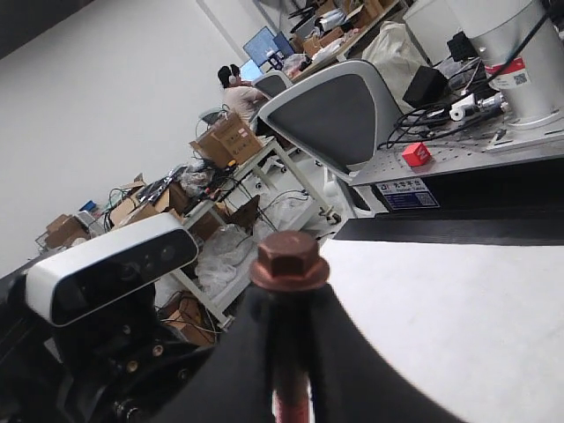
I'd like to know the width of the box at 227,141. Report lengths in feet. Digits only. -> 0.9
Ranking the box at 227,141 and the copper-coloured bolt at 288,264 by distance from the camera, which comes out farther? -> box
